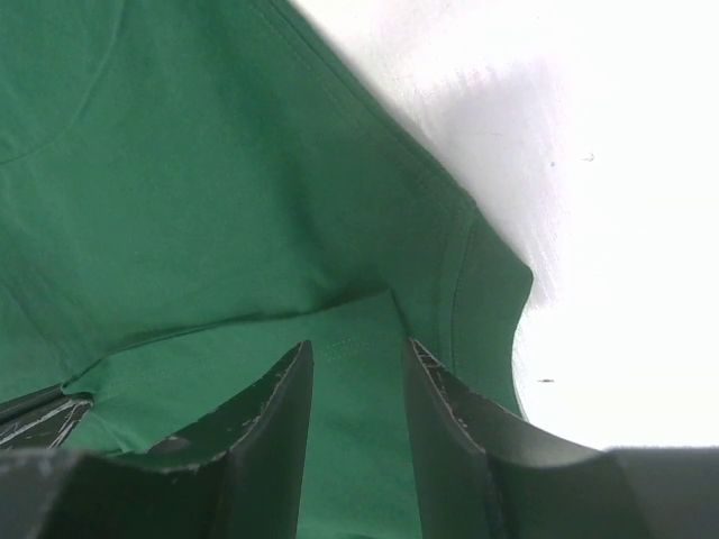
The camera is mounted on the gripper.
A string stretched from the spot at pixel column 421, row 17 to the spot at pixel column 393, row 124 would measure 3.2 cm.
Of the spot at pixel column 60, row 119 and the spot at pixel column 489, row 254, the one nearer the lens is the spot at pixel column 489, row 254.
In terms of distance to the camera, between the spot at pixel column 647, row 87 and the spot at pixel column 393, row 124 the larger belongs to the spot at pixel column 393, row 124.
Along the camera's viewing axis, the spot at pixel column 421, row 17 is 13.1 cm out.
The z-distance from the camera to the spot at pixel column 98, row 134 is 19.7 cm.
